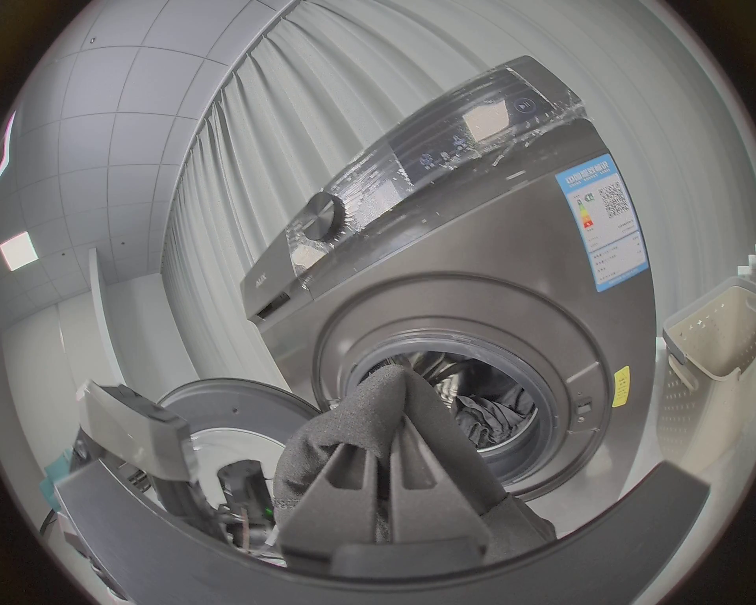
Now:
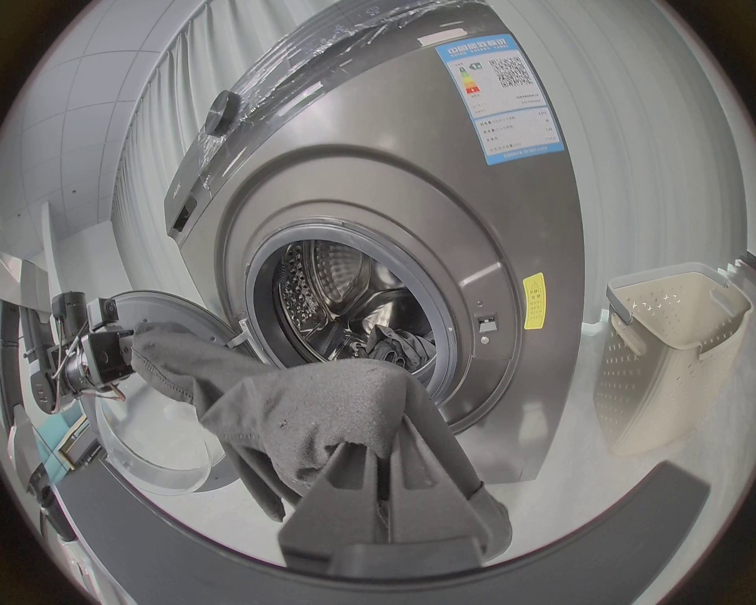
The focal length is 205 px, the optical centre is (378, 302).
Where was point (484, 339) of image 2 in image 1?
[581, 419]
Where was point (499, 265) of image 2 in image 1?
[597, 363]
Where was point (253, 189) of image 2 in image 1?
[364, 298]
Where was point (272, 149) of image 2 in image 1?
[393, 268]
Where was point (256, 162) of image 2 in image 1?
[372, 276]
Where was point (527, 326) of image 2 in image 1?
[614, 405]
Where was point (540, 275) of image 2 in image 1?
[627, 368]
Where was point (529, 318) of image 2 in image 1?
[616, 399]
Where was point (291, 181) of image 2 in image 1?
[411, 297]
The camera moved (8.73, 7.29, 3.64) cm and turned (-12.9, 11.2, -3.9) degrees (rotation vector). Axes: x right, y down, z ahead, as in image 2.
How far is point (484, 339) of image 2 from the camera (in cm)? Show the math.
In image 1: (581, 419)
Lens distortion: too large to triangulate
Depth ≈ 19.8 cm
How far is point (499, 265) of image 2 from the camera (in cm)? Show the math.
In image 1: (597, 363)
Lens distortion: too large to triangulate
Depth ≈ 16.0 cm
